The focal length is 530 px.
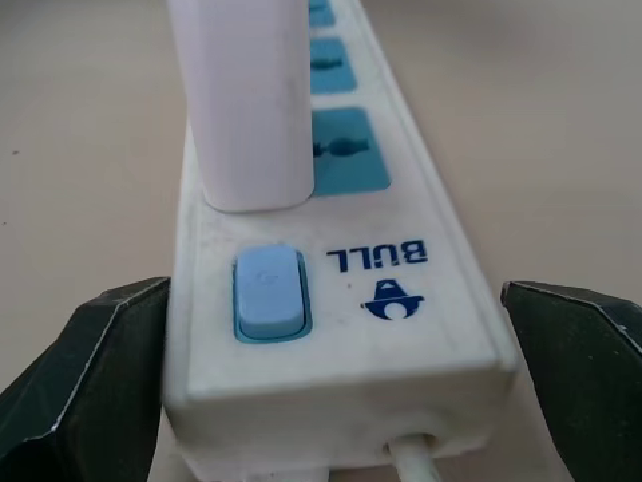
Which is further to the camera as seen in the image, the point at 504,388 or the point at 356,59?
the point at 356,59

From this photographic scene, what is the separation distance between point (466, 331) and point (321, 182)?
0.047 meters

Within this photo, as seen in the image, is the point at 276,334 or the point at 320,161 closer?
the point at 276,334

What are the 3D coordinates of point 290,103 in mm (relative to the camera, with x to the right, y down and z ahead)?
(-6, -25, 96)

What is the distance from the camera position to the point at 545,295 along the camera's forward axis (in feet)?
0.293

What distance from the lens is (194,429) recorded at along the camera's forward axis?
0.083 meters

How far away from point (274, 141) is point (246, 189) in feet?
0.034

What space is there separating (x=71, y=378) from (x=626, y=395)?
7.0cm

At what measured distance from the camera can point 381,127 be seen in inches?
5.33

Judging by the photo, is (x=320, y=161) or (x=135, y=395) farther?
(x=320, y=161)

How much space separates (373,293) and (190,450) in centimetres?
4.2

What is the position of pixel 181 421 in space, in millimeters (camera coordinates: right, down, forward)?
(-21, 27, 80)

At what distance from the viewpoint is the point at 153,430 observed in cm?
8.4

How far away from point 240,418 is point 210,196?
0.137 ft

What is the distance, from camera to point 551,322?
0.287ft

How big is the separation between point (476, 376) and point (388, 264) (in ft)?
0.086

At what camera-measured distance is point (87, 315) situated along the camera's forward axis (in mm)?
74

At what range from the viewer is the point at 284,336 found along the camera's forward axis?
86 mm

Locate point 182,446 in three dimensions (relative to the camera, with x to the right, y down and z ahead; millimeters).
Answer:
(-23, 35, 88)

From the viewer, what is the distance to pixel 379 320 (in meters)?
0.092

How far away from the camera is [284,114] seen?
9.6 cm
